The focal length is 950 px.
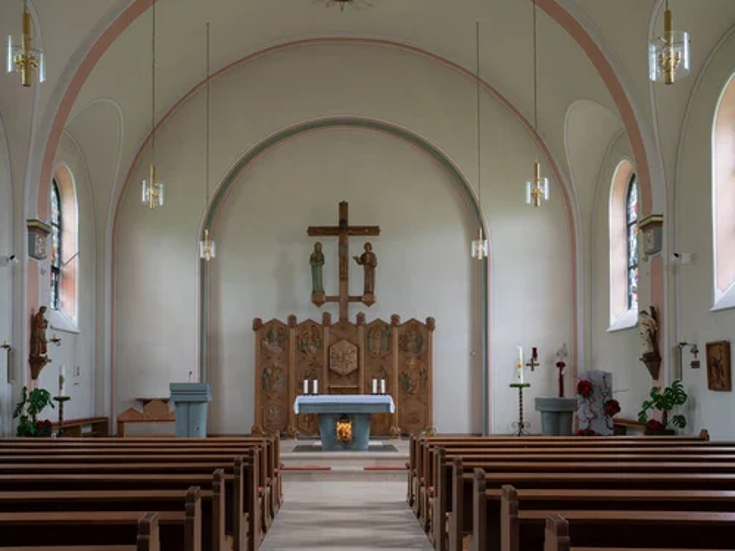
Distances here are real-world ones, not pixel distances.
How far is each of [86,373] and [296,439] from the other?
388 centimetres

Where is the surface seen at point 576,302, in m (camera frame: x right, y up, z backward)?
(3.82, -0.50, -17.50)

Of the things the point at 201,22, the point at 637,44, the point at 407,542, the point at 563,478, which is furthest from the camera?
the point at 201,22

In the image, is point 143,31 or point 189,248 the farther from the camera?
point 189,248

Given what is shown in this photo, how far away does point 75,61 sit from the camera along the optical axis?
13089mm

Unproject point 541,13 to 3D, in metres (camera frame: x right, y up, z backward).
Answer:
(2.63, 3.95, -14.48)

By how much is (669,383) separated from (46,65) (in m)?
9.43

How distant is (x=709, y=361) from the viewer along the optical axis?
1218 cm

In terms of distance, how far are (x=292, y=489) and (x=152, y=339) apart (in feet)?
21.9

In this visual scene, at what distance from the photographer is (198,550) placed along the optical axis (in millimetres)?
4691

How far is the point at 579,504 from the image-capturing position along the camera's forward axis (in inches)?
200

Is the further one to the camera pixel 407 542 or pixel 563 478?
pixel 407 542

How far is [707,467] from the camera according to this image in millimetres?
6575

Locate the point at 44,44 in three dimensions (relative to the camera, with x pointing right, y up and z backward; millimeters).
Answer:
(-4203, 3004, -12343)

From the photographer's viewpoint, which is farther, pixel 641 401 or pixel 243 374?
pixel 243 374

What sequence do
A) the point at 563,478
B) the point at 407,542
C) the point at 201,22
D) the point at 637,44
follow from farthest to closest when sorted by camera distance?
1. the point at 201,22
2. the point at 637,44
3. the point at 407,542
4. the point at 563,478

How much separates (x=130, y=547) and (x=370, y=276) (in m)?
14.0

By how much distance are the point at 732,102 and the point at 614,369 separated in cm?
541

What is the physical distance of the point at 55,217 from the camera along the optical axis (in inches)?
626

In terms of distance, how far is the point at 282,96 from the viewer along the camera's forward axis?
1774 centimetres

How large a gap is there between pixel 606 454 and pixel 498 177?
1011 centimetres

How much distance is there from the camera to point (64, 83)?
13.1 m

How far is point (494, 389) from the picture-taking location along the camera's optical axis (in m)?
17.3
